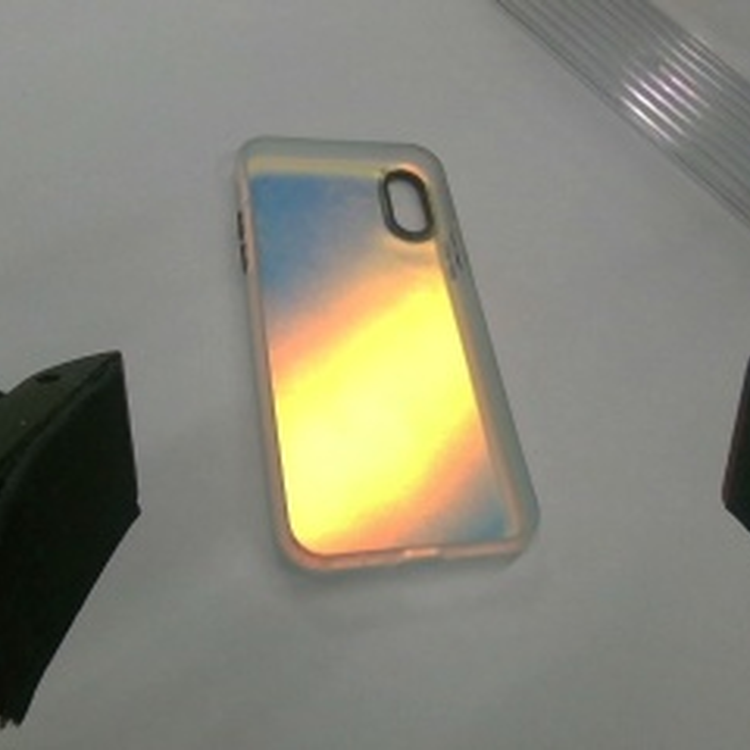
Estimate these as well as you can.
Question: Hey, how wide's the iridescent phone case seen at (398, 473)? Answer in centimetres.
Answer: Approximately 7.5 centimetres.

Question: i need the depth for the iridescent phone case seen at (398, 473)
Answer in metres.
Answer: Estimated at 0.192 metres.

